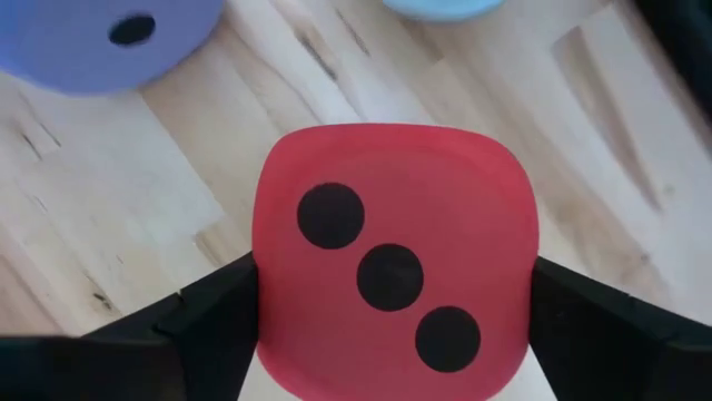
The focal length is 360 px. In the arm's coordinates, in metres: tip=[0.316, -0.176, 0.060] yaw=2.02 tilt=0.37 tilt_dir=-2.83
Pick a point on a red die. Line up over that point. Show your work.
Red die: at (392, 274)
Going straight down, the gripper lands at: (391, 264)
Error right in the picture ≈ -0.003 m
Error up in the picture ≈ 0.000 m
Picture right, in the arm's axes = (cos(yaw), sin(yaw)) = (cos(2.02), sin(2.02)) = (-0.434, 0.901)
Picture up, in the arm's axes = (-sin(yaw), cos(yaw)) = (-0.901, -0.434)
Move = error right · picture right + error up · picture up = -0.003 · (-0.434, 0.901) + 0.000 · (-0.901, -0.434) = (0.001, -0.003) m
New position = tip + move = (0.316, -0.176) + (0.001, -0.003) = (0.317, -0.179) m
Distance to move = √(0.001² + (-0.003)²) = 0.003 m
Lined up before the move (within 0.02 m)? 0.003 < 0.02, so yes
